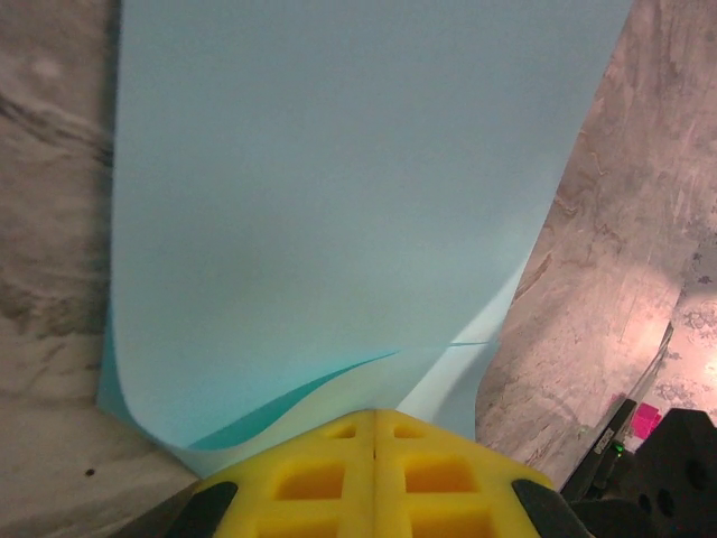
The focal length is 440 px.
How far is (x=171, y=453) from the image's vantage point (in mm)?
59

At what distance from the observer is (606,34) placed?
4.74 inches

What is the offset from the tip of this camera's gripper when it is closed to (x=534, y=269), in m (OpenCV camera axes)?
(0.052, -0.035, 0.045)

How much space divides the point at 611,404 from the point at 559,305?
0.26 metres

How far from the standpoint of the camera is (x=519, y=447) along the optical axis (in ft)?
0.63

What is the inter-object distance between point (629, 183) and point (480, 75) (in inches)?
5.52

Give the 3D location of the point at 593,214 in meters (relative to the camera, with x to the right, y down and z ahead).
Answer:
(0.086, -0.021, 0.164)

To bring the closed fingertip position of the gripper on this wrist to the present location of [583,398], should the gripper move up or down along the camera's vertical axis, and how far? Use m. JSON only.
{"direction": "down", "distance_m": 0.044}

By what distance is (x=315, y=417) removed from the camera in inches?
3.11

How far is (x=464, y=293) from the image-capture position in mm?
107

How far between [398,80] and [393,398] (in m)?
0.07

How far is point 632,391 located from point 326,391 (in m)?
0.49

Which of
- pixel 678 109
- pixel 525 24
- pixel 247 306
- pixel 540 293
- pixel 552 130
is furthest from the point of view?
pixel 678 109

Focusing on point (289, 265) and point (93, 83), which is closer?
point (93, 83)

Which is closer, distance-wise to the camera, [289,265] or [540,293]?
[289,265]

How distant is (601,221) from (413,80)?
0.14 m

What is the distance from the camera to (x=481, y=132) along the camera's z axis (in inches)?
3.55

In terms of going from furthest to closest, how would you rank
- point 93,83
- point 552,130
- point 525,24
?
point 552,130, point 525,24, point 93,83

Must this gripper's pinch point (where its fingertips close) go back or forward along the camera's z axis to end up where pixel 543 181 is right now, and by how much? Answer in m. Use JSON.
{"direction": "forward", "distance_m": 0.029}

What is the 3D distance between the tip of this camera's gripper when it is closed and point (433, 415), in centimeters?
2.7

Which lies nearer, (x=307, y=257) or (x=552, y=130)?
(x=307, y=257)

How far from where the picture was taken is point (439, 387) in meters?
0.11

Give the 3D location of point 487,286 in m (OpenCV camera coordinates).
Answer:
(0.033, 0.004, 0.116)

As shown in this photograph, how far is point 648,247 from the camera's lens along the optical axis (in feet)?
0.88

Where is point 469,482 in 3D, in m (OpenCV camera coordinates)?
(0.016, 0.032, 0.066)

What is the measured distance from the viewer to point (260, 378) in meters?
0.07

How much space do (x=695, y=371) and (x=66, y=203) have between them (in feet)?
2.47
